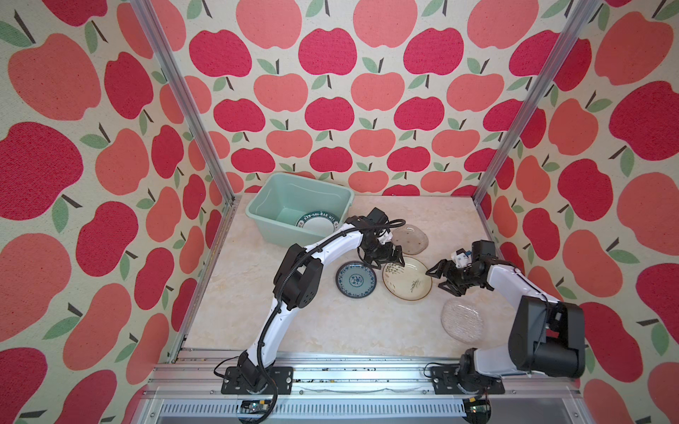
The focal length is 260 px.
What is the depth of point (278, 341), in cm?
65.6
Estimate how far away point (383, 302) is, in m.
0.912
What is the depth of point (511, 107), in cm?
94.0
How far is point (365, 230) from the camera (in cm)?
71.8
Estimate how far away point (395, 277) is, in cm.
96.3
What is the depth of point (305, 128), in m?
1.017
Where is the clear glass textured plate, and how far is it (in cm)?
(464, 321), 86.9 cm
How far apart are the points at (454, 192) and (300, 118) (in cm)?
79.3
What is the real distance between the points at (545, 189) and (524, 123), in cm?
27.4
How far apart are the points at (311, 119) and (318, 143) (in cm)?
10.5
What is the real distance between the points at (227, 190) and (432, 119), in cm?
94.4
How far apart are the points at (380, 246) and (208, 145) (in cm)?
78.3
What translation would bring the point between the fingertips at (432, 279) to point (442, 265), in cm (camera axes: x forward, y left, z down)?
-7.3, -0.6, -6.0
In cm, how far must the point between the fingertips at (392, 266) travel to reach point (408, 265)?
10.4
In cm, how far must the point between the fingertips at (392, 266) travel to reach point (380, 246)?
12.6
